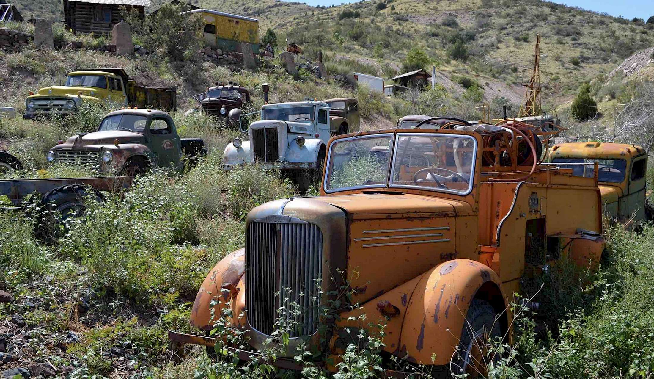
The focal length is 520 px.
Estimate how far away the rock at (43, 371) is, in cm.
425.8
